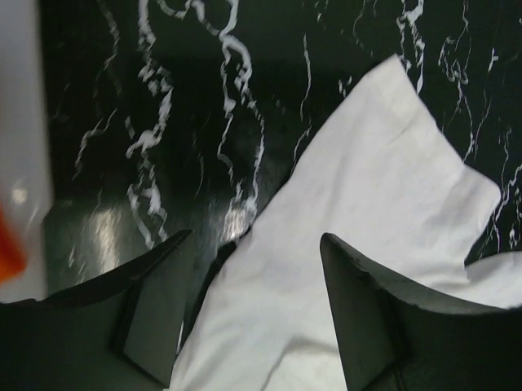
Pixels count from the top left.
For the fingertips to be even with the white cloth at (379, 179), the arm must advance 8.9 cm.
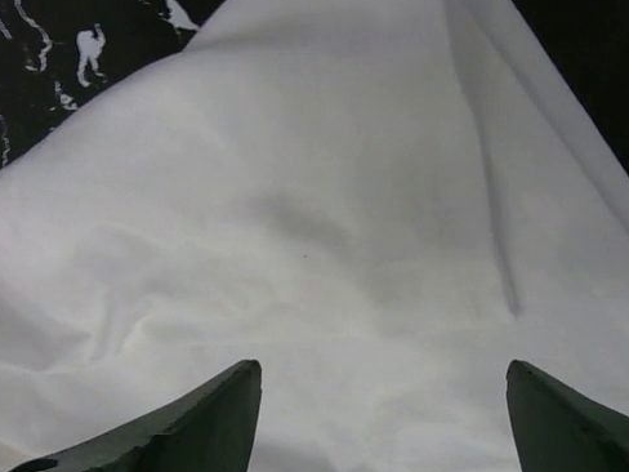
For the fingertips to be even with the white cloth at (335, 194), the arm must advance 6.5 cm.
